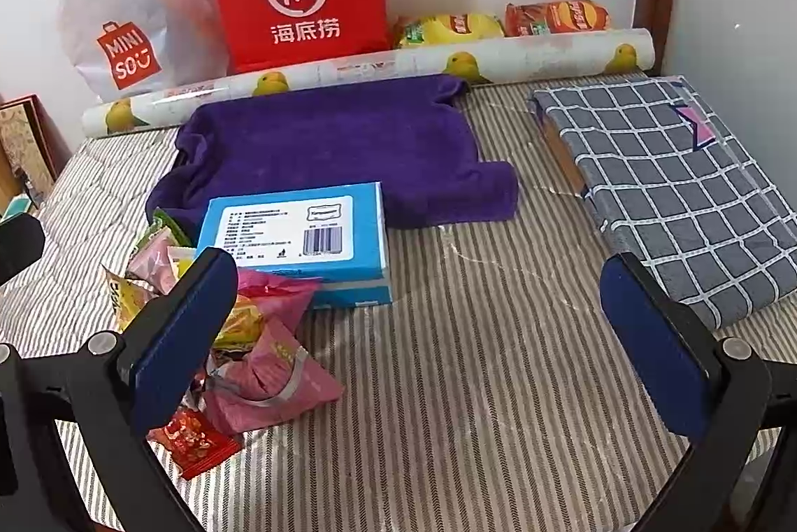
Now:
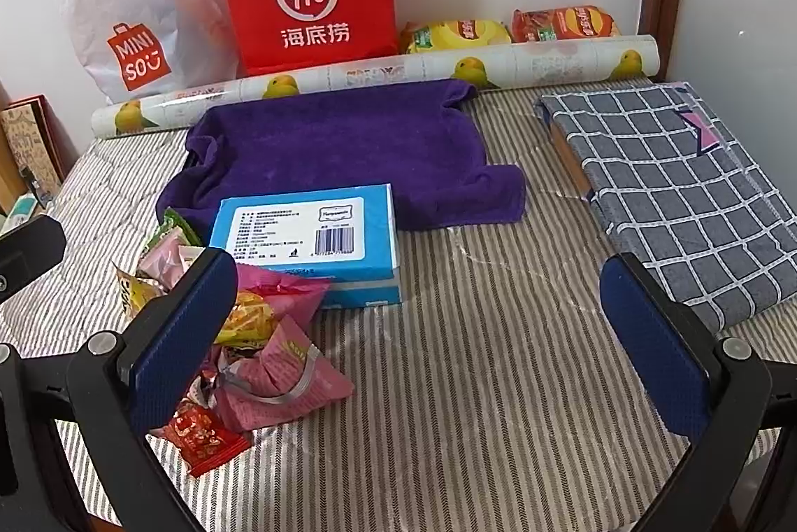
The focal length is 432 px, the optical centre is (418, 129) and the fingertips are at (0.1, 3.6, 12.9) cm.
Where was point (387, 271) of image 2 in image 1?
[376, 271]
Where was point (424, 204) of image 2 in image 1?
[415, 202]
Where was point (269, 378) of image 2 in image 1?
[258, 381]
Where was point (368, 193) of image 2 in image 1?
[357, 191]
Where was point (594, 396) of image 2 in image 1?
[588, 397]
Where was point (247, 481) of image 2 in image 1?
[238, 484]
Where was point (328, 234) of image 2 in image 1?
[316, 234]
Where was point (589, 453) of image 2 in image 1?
[582, 454]
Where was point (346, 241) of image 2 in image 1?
[334, 241]
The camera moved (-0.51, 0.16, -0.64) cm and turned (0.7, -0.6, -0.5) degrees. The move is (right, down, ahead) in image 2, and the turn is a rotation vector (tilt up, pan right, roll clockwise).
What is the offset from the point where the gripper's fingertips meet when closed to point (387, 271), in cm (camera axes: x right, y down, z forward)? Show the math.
In image 1: (376, 271)
Lens distortion: small
With the camera's turn undone = (376, 271) rotated by (-0.7, 0.6, 0.5) degrees = (379, 276)
Parallax in x = 379 - 387 = -8 px, too small to triangulate
Depth ~ 30.4 cm
Right of the camera ~ -2.3 cm
Down from the camera ~ 10.5 cm
Offset = (right, down, depth) - fingertips = (-2.3, 10.5, 30.4) - (0.1, 3.6, 12.9) = (-2.4, 6.9, 17.5) cm
Between the fingers? no
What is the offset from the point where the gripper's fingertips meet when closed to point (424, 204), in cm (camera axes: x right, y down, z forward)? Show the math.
In image 1: (415, 202)
Lens distortion: small
With the camera's turn undone = (415, 202) rotated by (-0.7, 0.6, 0.5) degrees = (419, 207)
Parallax in x = 419 - 424 = -5 px, too small to triangulate
Depth ~ 38.7 cm
Right of the camera = (x - centre x) * depth / focal length = (424 - 418) * 38.7 / 432 = 0.5 cm
Down from the camera = (y - centre y) * depth / focal length = (204 - 129) * 38.7 / 432 = 6.7 cm
Offset = (right, down, depth) - fingertips = (0.5, 6.7, 38.7) - (0.1, 3.6, 12.9) = (0.4, 3.1, 25.8) cm
Between the fingers? no
